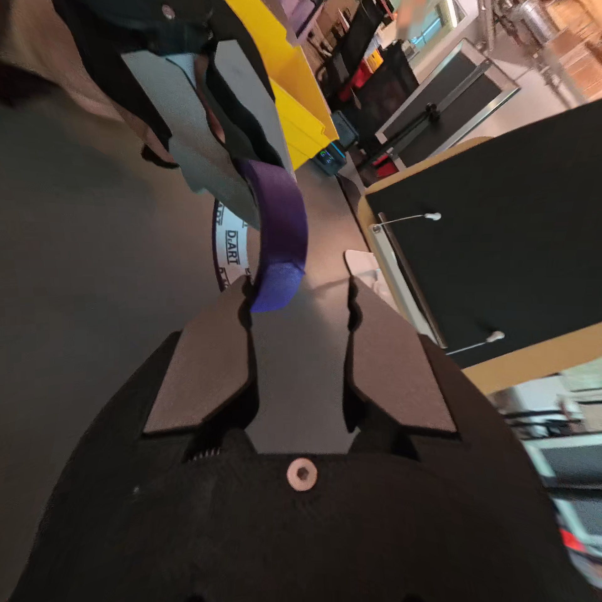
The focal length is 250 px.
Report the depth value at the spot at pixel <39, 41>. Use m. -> 0.15 m or so.
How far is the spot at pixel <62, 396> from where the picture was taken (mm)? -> I'd say 144 mm.
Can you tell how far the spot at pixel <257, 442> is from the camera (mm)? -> 213 mm, roughly.
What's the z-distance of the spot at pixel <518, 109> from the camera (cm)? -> Estimated at 497 cm.
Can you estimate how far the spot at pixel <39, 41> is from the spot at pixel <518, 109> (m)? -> ~7.49 m
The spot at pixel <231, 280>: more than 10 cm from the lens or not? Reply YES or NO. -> YES
